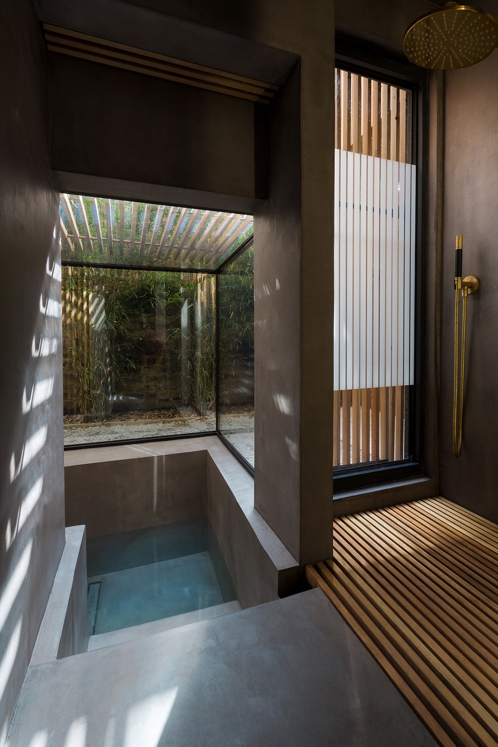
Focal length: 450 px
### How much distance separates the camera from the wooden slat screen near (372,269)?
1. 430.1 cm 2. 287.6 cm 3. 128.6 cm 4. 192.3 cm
4

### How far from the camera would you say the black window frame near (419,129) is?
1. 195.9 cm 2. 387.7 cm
1

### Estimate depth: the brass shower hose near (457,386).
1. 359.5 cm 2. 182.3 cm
2

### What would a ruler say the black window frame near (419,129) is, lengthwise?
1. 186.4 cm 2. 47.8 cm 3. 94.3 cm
1

